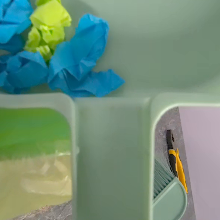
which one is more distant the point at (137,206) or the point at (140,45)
the point at (140,45)
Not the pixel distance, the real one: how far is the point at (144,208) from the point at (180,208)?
42.7 centimeters
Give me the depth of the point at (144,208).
7.7 centimeters
